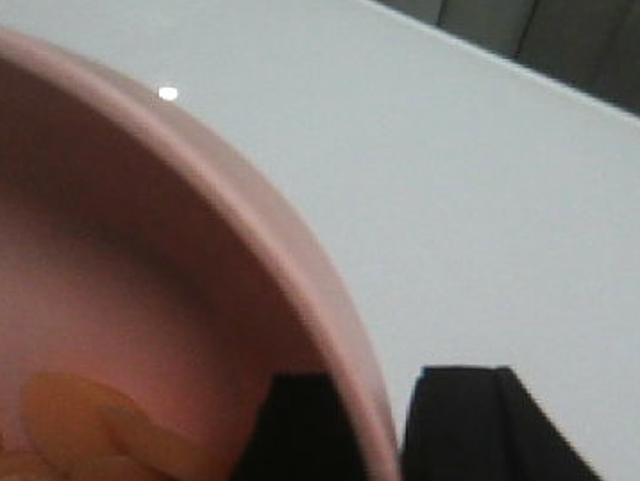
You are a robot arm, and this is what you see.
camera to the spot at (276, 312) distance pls Around 13.2 centimetres
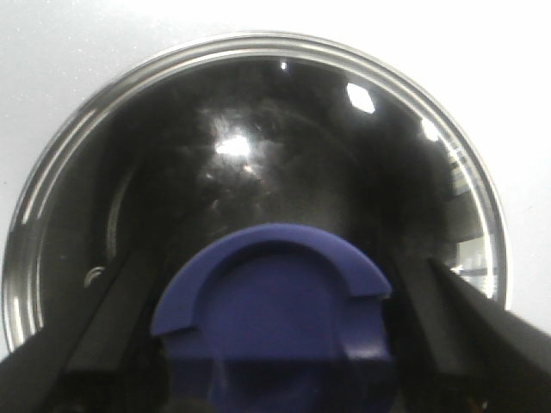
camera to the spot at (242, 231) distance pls Around 9.0 centimetres
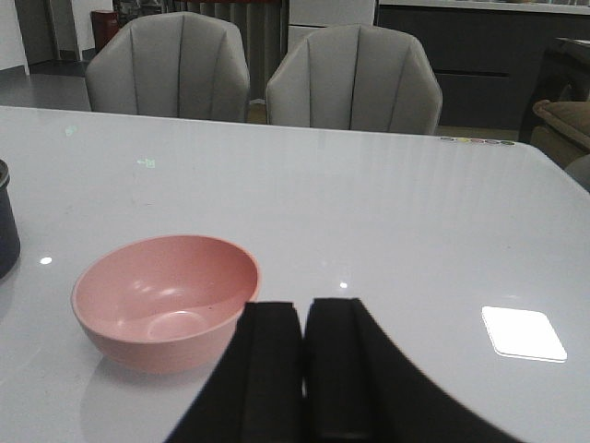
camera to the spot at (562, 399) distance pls Around 33.2 centimetres
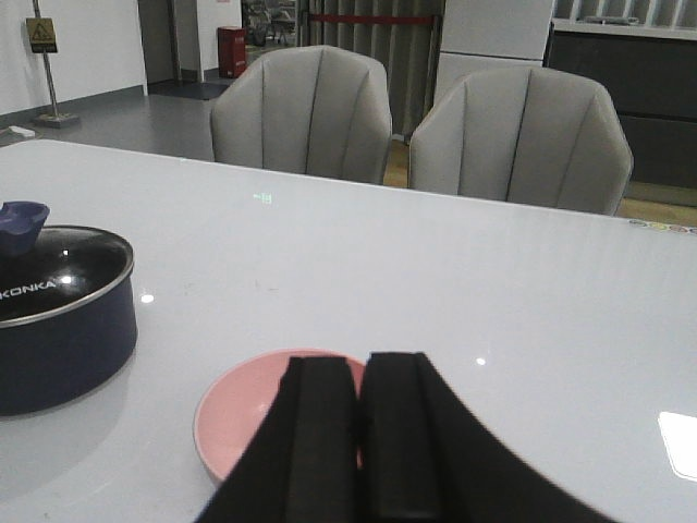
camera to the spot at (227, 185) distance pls Around 91.2 centimetres
